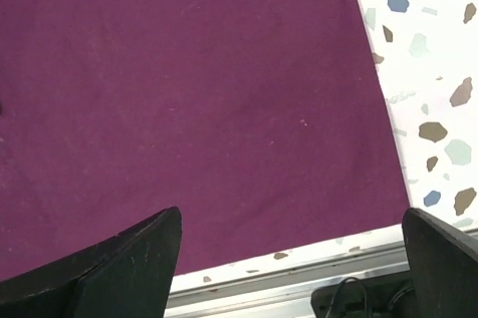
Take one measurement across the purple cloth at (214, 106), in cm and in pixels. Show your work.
Real span ~ 30.4 cm
Endpoints: (2, 106), (385, 106)
Span in pixels = 385 - 2 = 383 px
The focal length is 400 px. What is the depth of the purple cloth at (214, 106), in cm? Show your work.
Depth = focal length * real span / span in pixels = 400 * 30.4 / 383 = 31.7 cm
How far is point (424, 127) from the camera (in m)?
0.295
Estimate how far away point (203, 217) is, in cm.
34.4
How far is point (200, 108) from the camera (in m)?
0.302
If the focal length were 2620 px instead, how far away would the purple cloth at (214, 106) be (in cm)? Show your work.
Depth = focal length * real span / span in pixels = 2620 * 30.4 / 383 = 208.0 cm
